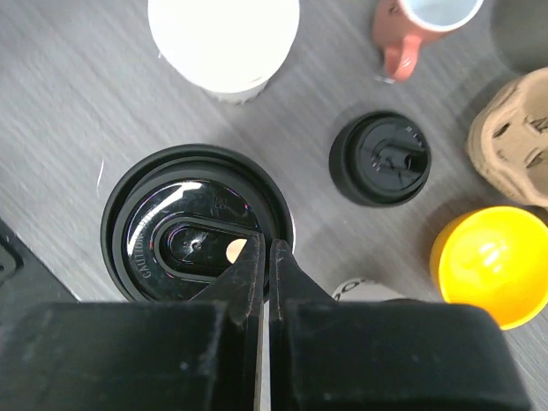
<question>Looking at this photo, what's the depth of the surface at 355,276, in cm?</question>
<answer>That's 35.4 centimetres.</answer>
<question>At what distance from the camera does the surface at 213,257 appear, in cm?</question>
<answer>It's 14.9 centimetres away.</answer>
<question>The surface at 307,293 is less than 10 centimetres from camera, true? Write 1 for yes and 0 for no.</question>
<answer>1</answer>
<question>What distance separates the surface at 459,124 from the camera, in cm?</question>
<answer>The depth is 34.8 centimetres.</answer>
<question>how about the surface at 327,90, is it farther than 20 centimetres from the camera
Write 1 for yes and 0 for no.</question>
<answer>1</answer>
